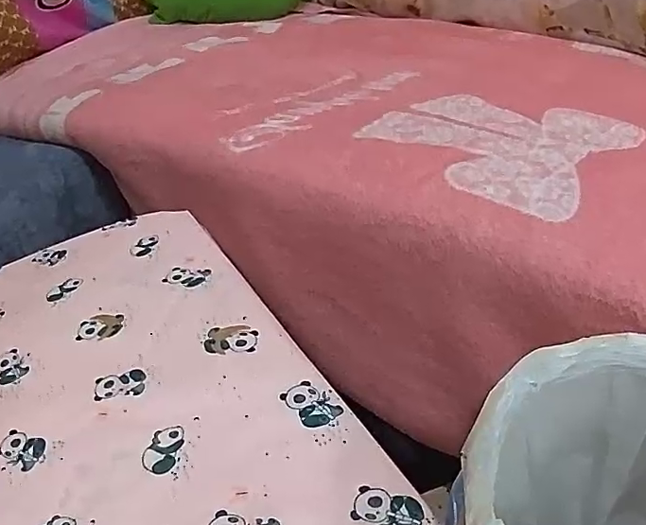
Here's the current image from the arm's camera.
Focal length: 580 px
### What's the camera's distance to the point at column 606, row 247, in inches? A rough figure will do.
The depth is 14 inches.

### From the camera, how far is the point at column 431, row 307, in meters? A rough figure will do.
It's 0.44 meters away.

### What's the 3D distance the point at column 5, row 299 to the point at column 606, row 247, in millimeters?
That's roughly 456 millimeters.

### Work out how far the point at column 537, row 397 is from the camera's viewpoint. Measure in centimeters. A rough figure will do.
30 centimeters from the camera.

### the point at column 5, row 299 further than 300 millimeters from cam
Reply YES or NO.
YES

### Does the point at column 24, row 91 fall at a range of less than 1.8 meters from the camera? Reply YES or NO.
YES

